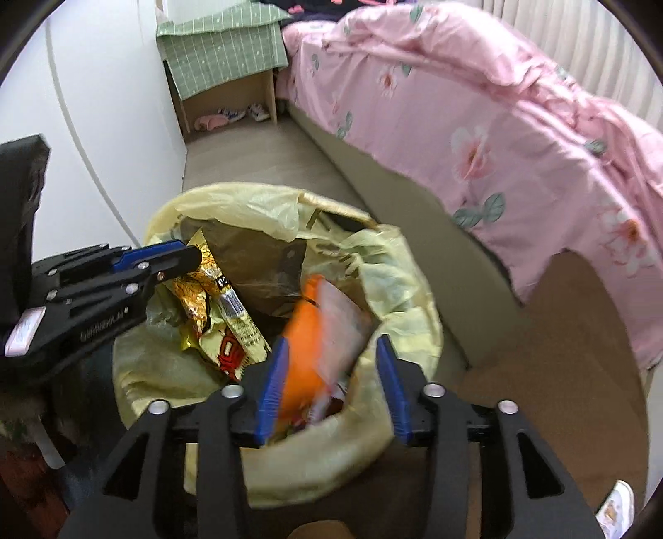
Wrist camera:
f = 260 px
The scene depth at the spot at pixel (543, 330) is 130 millimetres.
Taking depth into account, the spot at pixel (346, 231) and the spot at pixel (232, 291) are 99 millimetres apart.
The segment joining the spot at pixel (533, 201) and the spot at pixel (543, 330) has a length of 279 millimetres.
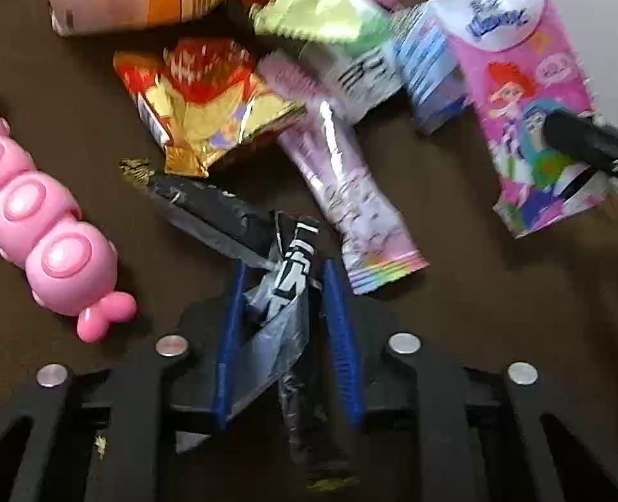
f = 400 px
The scene depth at the spot at pixel (93, 162) is 138 millimetres.
Taking depth into account, the spot at pixel (552, 287) and the spot at pixel (93, 360) are 210 millimetres apart.
The segment joining the spot at pixel (93, 162) and the spot at pixel (245, 59) has a length of 80 millimetres.
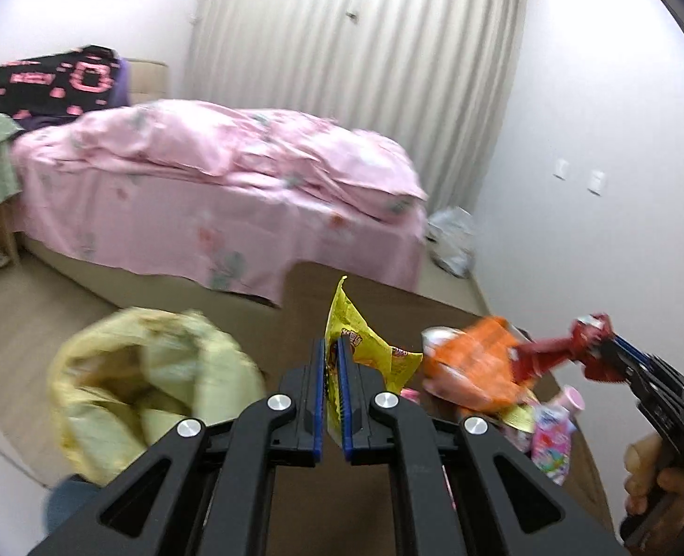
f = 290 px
The scene depth at the spot at pixel (268, 117) is 853 millimetres.
Taking depth into account, the spot at pixel (137, 265) and the spot at pixel (454, 269) are 1802 millimetres apart.
The segment joining the spot at pixel (346, 198) and the spot at pixel (380, 411) has a length of 527 millimetres.
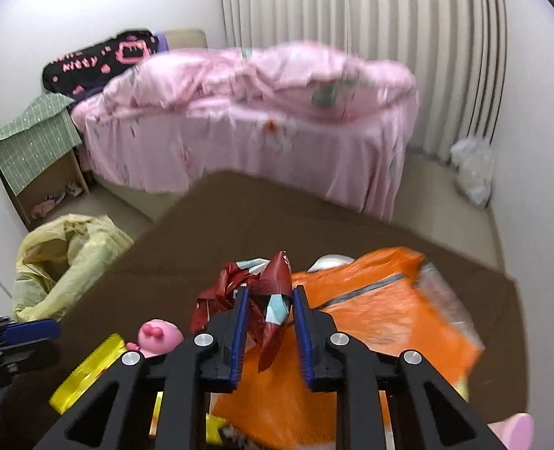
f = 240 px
The scene depth at the spot at pixel (226, 368) is 65 millimetres.
Taking depth into account, the spot at pixel (256, 106) and the spot at pixel (390, 380) are 495 millimetres apart.
The segment joining the spot at pixel (352, 245) and the spot at pixel (127, 202) has a length of 1280 millimetres.
